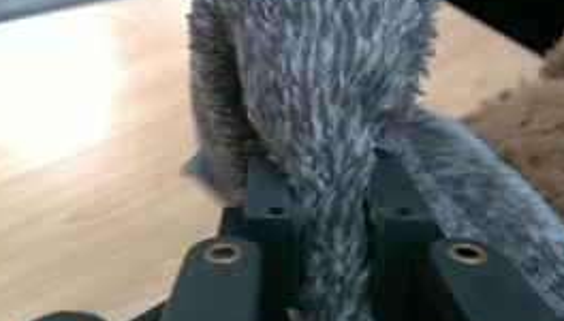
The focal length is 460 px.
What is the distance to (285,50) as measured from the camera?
97 mm

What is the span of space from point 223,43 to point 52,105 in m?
0.262

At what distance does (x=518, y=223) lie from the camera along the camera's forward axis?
0.104 m

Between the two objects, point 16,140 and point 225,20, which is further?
point 16,140

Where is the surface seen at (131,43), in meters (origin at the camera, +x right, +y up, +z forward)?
(-0.125, 0.096, 0.391)

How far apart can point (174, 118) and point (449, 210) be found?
0.258m

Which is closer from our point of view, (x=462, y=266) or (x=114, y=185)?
(x=462, y=266)

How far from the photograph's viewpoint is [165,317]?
0.198 feet

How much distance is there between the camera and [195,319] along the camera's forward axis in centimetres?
6.0

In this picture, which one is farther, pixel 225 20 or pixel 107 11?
pixel 107 11

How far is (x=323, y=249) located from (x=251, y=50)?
1.72 inches

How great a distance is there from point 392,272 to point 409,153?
4.4 centimetres

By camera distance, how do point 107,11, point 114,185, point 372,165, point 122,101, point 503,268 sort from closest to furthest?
point 503,268 < point 372,165 < point 114,185 < point 122,101 < point 107,11

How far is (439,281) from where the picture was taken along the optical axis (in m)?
0.069

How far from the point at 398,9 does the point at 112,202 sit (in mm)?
218

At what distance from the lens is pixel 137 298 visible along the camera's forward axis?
0.766 feet

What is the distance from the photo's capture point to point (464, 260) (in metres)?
0.073

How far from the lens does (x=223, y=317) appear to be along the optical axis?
0.060m

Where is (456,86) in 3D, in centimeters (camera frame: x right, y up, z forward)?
(15.9, 6.7, 42.5)

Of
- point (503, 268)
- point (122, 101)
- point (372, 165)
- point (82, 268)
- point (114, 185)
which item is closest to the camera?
point (503, 268)

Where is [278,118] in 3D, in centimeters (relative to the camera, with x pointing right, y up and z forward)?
(-0.1, 0.8, 9.6)

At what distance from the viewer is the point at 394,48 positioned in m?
0.105
